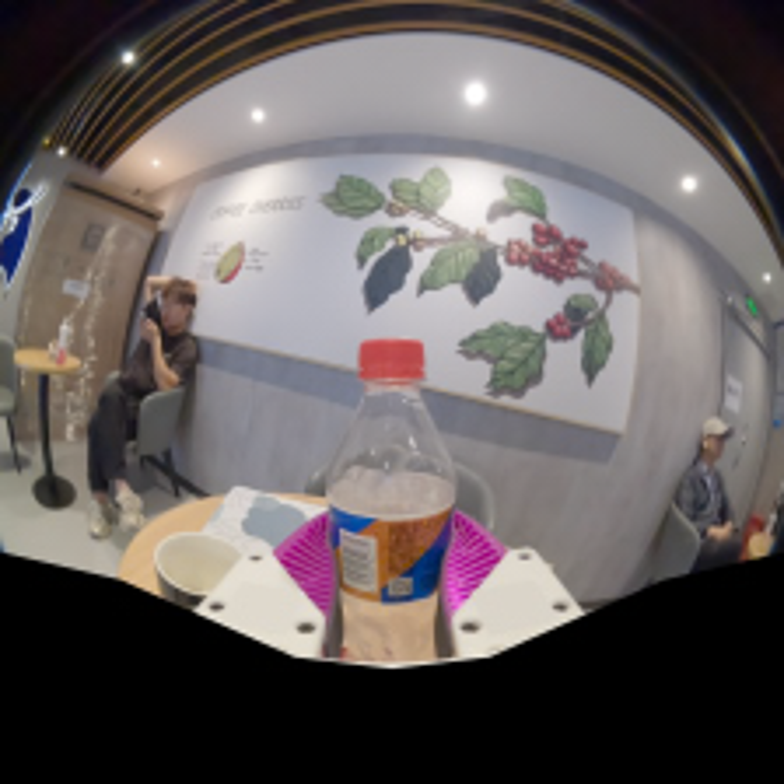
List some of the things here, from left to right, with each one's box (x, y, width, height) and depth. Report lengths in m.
grey chair: [105, 371, 81, 126], 1.309 m
white cup: [154, 532, 88, 77], 0.185 m
coffee plant wall picture: [161, 154, 483, 280], 1.192 m
grey chair: [304, 462, 193, 70], 1.016 m

